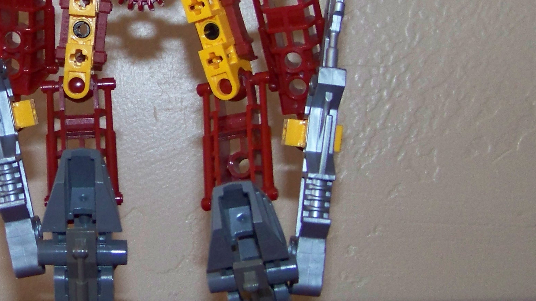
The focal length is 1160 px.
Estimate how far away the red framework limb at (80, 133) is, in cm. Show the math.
Opposite edges: (112, 77), (117, 203)
Actual span ≈ 3.6 cm
Span in pixels = √((117 - 112)² + (203 - 77)²) = 126 px
Distance from the camera = focal length · actual span / span in pixels = 1160 · 3.6 / 126 = 33.1 cm
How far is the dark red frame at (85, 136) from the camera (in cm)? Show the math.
Opposite edges: (112, 77), (117, 203)
Actual span ≈ 3.7 cm
Span in pixels = √((117 - 112)² + (203 - 77)²) = 126 px
Distance from the camera = focal length · actual span / span in pixels = 1160 · 3.7 / 126 = 34.1 cm
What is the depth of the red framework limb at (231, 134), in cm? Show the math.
Opposite edges: (262, 71), (273, 199)
Actual span ≈ 3.8 cm
Span in pixels = √((273 - 262)² + (199 - 71)²) = 128 px
Distance from the camera = focal length · actual span / span in pixels = 1160 · 3.8 / 128 = 34.4 cm
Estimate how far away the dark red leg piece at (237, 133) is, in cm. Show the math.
Opposite edges: (262, 71), (272, 200)
Actual span ≈ 3.8 cm
Span in pixels = √((272 - 262)² + (200 - 71)²) = 129 px
Distance from the camera = focal length · actual span / span in pixels = 1160 · 3.8 / 129 = 34.2 cm
